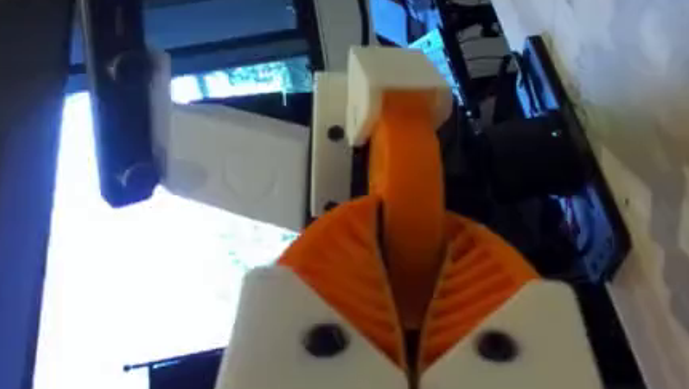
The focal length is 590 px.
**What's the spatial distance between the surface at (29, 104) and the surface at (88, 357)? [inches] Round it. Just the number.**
61

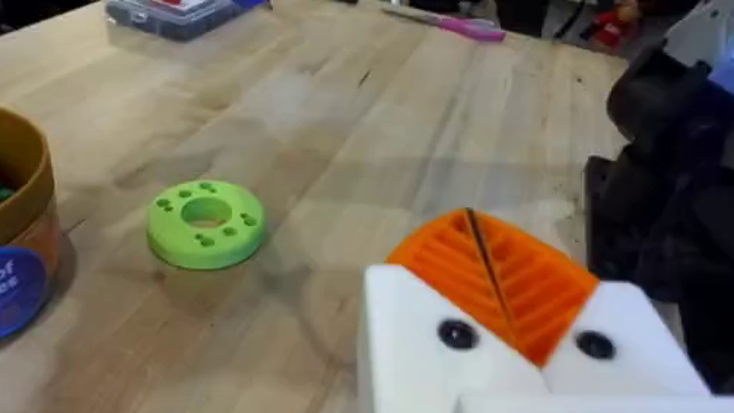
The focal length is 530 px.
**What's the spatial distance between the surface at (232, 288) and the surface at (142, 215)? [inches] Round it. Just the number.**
4

